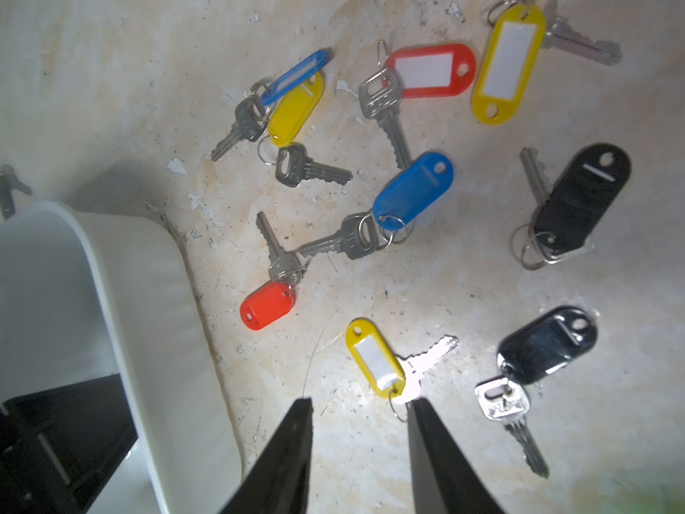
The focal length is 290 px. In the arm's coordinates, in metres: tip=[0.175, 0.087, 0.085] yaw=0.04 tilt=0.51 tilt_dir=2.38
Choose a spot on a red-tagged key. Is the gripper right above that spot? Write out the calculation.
Red-tagged key: at (269, 302)
Spot straight below the gripper: (399, 330)
Gap right in the picture ≈ -0.089 m
Gap up in the picture ≈ 0.008 m
Picture right, in the arm's axes = (cos(yaw), sin(yaw)) = (cos(0.04), sin(0.04)) = (0.999, 0.040)
Picture up, in the arm's axes = (-sin(yaw), cos(yaw)) = (-0.040, 0.999)
Move = gap right * picture right + gap up * picture up = -0.089 * (0.999, 0.040) + 0.008 * (-0.040, 0.999) = (-0.089, 0.004) m
Target = tip + move = (0.175, 0.087) + (-0.089, 0.004) = (0.086, 0.091) m
Distance to move = sqrt((-0.089)^2 + 0.004^2) = 0.089 m
Lined up (within 0.02 m)? 0.089 >= 0.02, so no
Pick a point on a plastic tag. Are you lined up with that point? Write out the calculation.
Plastic tag: at (423, 183)
Spot straight below the gripper: (399, 330)
Gap right in the picture ≈ 0.012 m
Gap up in the picture ≈ 0.079 m
Picture right, in the arm's axes = (cos(yaw), sin(yaw)) = (cos(0.04), sin(0.04)) = (0.999, 0.040)
Picture up, in the arm's axes = (-sin(yaw), cos(yaw)) = (-0.040, 0.999)
Move = gap right * picture right + gap up * picture up = 0.012 * (0.999, 0.040) + 0.079 * (-0.040, 0.999) = (0.009, 0.079) m
Target = tip + move = (0.175, 0.087) + (0.009, 0.079) = (0.184, 0.166) m
Distance to move = sqrt(0.009^2 + 0.079^2) = 0.080 m
Lined up (within 0.02 m)? 0.080 >= 0.02, so no
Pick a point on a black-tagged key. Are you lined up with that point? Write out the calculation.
Black-tagged key: at (540, 348)
Spot straight below the gripper: (399, 330)
Gap right in the picture ≈ 0.071 m
Gap up in the picture ≈ 0.000 m
Picture right, in the arm's axes = (cos(yaw), sin(yaw)) = (cos(0.04), sin(0.04)) = (0.999, 0.040)
Picture up, in the arm's axes = (-sin(yaw), cos(yaw)) = (-0.040, 0.999)
Move = gap right * picture right + gap up * picture up = 0.071 * (0.999, 0.040) + 0.000 * (-0.040, 0.999) = (0.071, 0.003) m
Target = tip + move = (0.175, 0.087) + (0.071, 0.003) = (0.246, 0.090) m
Distance to move = sqrt(0.071^2 + 0.003^2) = 0.071 m
Lined up (within 0.02 m)? 0.071 >= 0.02, so no
